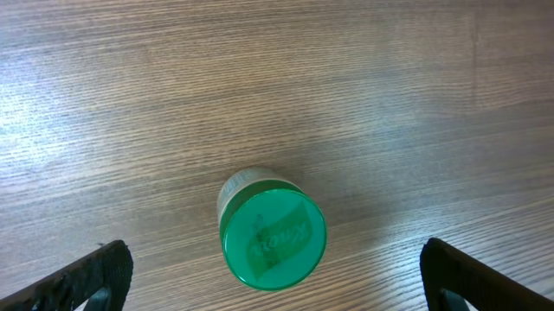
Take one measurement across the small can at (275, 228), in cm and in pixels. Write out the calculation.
Real span ≈ 6.6 cm
Edges: (220, 228), (325, 228)
Apparent span = 325 - 220 = 105 px
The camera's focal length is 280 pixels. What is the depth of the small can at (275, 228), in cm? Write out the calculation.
Distance = focal length * real span / apparent span = 280 * 6.6 / 105 = 17.6 cm
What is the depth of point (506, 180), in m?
0.315
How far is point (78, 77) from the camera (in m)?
0.212
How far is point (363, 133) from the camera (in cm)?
26.8
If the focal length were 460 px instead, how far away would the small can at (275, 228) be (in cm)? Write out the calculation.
Distance = focal length * real span / apparent span = 460 * 6.6 / 105 = 28.9 cm
